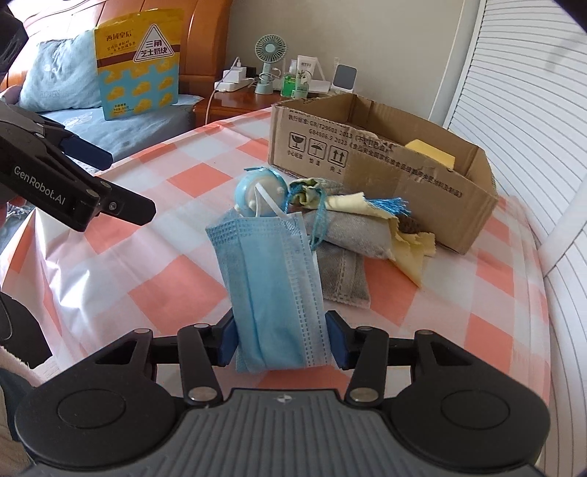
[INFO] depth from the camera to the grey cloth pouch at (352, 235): 18.9 cm
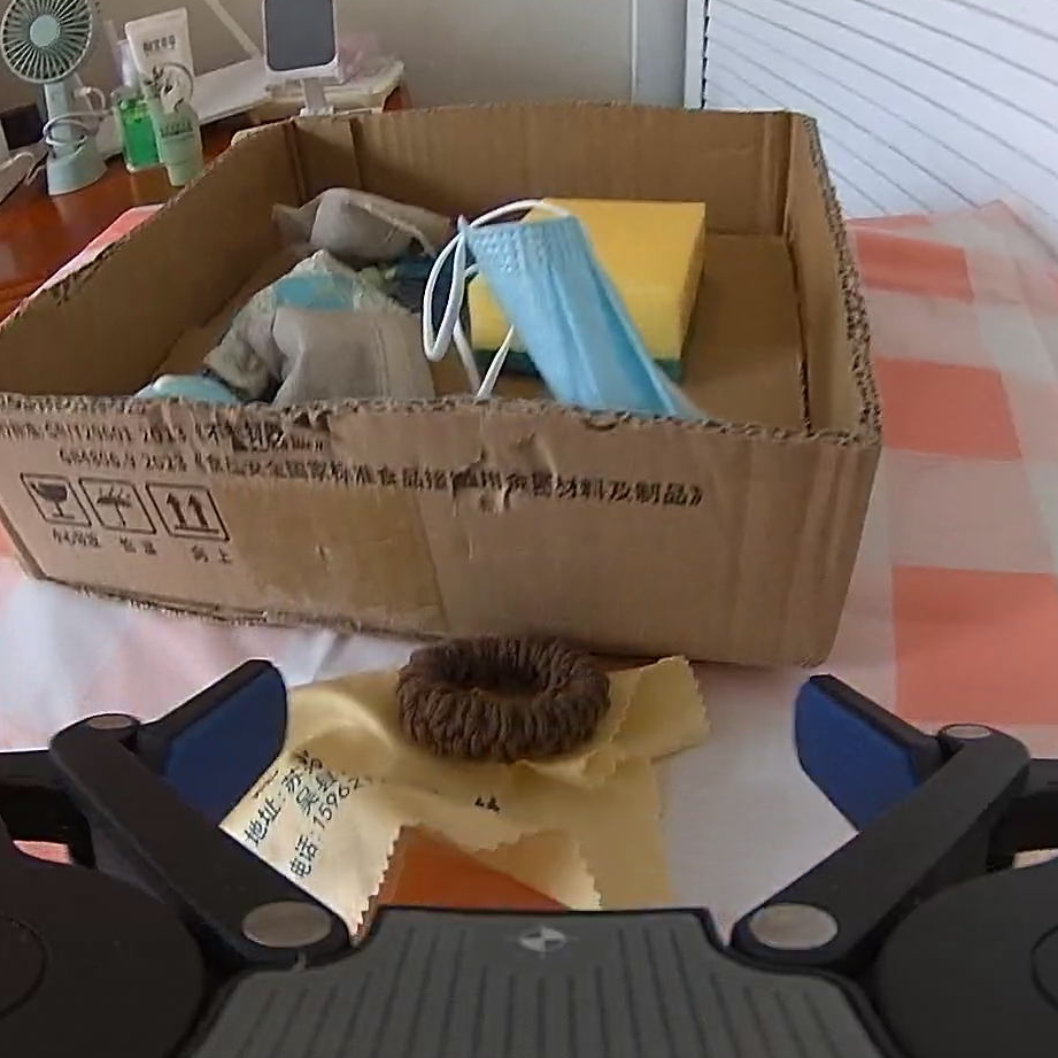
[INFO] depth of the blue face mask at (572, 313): 18.8 cm
